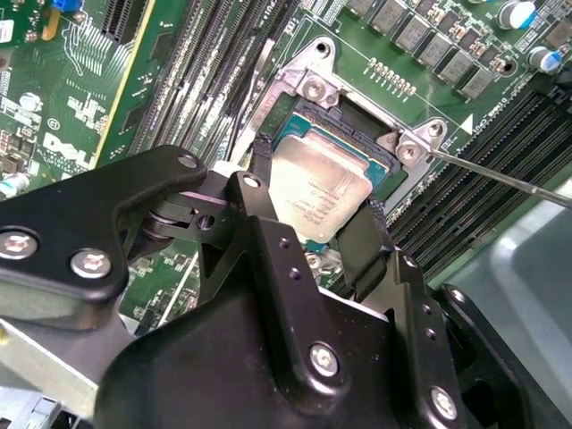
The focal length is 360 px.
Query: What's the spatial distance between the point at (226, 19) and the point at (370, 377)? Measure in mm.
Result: 123
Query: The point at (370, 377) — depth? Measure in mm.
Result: 72
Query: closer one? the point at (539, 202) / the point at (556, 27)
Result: point at (556, 27)
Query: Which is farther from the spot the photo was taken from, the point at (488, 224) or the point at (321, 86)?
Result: point at (488, 224)
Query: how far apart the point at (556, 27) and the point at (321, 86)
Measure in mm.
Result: 83
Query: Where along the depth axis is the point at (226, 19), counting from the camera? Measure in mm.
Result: 126
